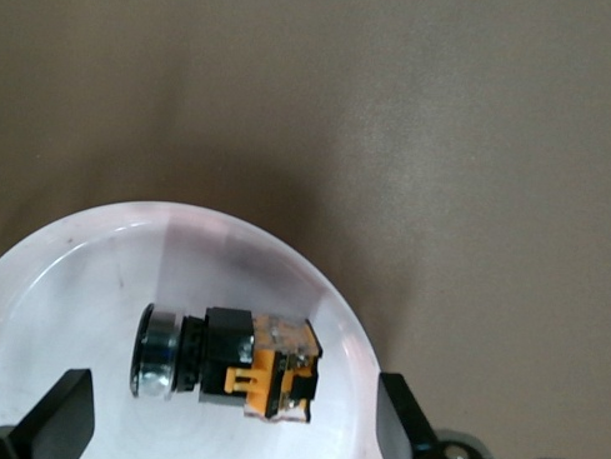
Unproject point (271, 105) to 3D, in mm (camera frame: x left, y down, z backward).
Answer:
(14, -51, -195)

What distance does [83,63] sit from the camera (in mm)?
191

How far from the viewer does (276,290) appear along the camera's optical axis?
200 mm

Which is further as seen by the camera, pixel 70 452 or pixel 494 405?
pixel 494 405

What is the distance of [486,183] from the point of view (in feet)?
0.662

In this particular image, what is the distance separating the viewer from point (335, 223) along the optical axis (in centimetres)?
20.3

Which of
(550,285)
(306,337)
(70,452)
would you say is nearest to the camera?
(70,452)

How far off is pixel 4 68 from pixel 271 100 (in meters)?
0.113

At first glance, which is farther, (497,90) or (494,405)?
(494,405)

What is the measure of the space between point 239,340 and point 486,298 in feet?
0.348

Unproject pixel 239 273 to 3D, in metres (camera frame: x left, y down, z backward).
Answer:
(0.028, 0.018, -0.200)

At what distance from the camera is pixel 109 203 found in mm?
200

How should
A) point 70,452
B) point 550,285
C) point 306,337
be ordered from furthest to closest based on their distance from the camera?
point 550,285, point 306,337, point 70,452

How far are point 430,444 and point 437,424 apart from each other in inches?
4.37

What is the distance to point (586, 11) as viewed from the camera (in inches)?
7.53

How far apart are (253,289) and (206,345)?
3.4 centimetres

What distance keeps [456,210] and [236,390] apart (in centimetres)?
11.2

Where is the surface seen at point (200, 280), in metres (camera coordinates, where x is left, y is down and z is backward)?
(0.044, 0.021, -0.201)

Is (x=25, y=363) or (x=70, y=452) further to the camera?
(x=25, y=363)

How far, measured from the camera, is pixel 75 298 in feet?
0.662

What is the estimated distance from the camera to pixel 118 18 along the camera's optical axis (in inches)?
7.42

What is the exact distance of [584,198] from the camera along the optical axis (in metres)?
0.203

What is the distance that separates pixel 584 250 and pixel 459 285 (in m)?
0.052
